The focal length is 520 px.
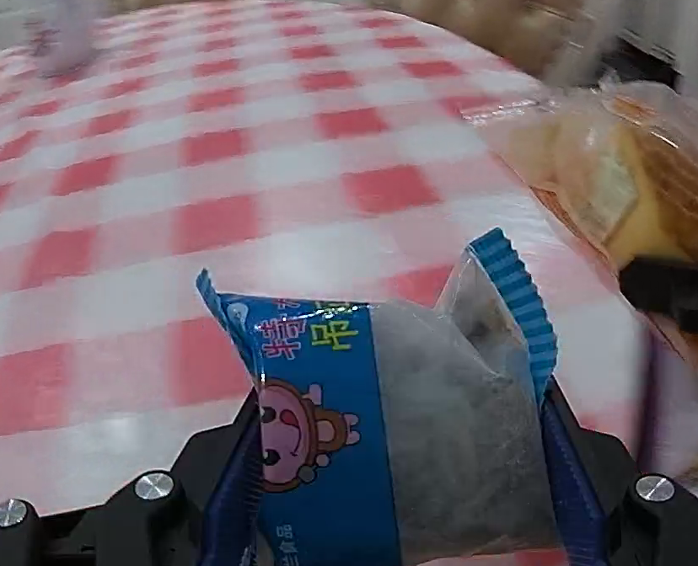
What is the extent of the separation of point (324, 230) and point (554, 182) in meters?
0.17

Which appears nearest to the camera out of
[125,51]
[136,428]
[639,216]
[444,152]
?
[639,216]

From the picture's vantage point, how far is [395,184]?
34.2 centimetres

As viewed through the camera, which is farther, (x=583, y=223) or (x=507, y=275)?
(x=583, y=223)

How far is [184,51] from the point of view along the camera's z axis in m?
0.64

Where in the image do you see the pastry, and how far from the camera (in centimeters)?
[675,211], 12.8 centimeters

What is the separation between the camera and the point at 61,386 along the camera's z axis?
0.23 meters

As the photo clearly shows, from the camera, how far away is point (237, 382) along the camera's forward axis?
0.743 ft

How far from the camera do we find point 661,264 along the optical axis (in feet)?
0.42

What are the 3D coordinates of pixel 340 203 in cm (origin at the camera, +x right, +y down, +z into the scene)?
(-0.6, -5.0, 32.7)

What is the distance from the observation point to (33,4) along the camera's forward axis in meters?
0.57

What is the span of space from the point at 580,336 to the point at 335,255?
0.451 feet

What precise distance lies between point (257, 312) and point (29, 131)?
0.53 m

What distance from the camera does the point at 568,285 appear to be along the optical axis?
0.852ft

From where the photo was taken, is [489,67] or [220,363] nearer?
[220,363]

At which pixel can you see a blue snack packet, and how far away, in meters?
[397, 430], 0.092 meters

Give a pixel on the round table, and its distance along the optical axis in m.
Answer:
(205, 202), 0.339 m

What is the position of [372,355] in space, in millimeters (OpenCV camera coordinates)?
(4, 14, 97)

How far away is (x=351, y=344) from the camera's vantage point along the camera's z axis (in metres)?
0.10

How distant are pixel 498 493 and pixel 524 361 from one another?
0.094ft
